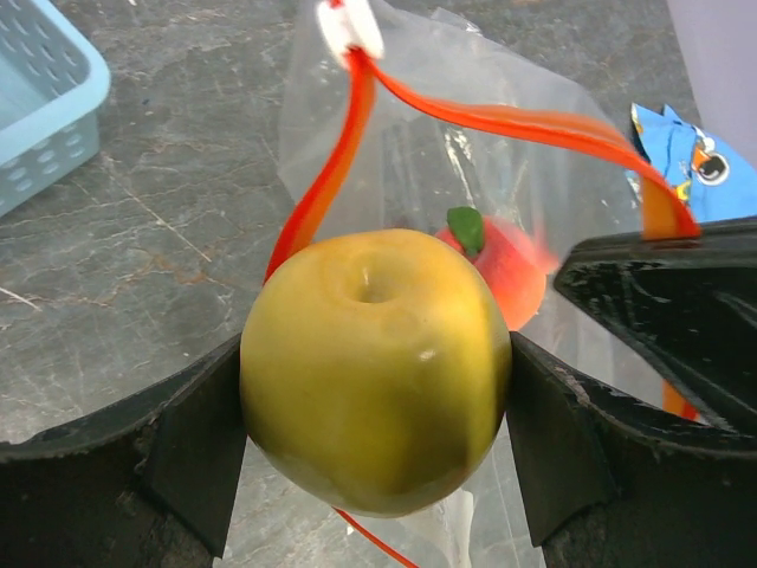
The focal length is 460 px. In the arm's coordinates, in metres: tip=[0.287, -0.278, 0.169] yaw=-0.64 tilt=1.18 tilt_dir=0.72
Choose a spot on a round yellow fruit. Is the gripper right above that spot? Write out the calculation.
Round yellow fruit: at (376, 355)
Where the gripper would land: (378, 342)
Offset right in the image: about -0.023 m
Offset up in the image: about -0.009 m
Image right, in the arm's axes = (cos(yaw), sin(yaw)) = (cos(-0.64), sin(-0.64)) = (0.802, -0.597)
Image up, in the arm's axes = (-sin(yaw), cos(yaw)) = (0.597, 0.802)
Move = offset right * image right + offset up * image up = -0.023 * (0.802, -0.597) + (-0.009) * (0.597, 0.802) = (-0.024, 0.007) m
Target = tip + move = (0.287, -0.278) + (-0.024, 0.007) = (0.263, -0.271) m
Length of the move = sqrt((-0.024)^2 + 0.007^2) = 0.025 m
Lined up (within 0.02 m)? 0.025 >= 0.02, so no
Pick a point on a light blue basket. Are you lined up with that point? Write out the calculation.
Light blue basket: at (53, 73)
Where the gripper would land: (378, 342)
Offset right in the image: about -0.124 m
Offset up in the image: about 0.138 m
Image right, in the arm's axes = (cos(yaw), sin(yaw)) = (cos(-0.64), sin(-0.64)) = (0.802, -0.597)
Image up, in the arm's axes = (-sin(yaw), cos(yaw)) = (0.597, 0.802)
Move = offset right * image right + offset up * image up = -0.124 * (0.802, -0.597) + 0.138 * (0.597, 0.802) = (-0.017, 0.185) m
Target = tip + move = (0.287, -0.278) + (-0.017, 0.185) = (0.270, -0.093) m
Length of the move = sqrt((-0.017)^2 + 0.185^2) = 0.186 m
Lined up (within 0.02 m)? 0.186 >= 0.02, so no
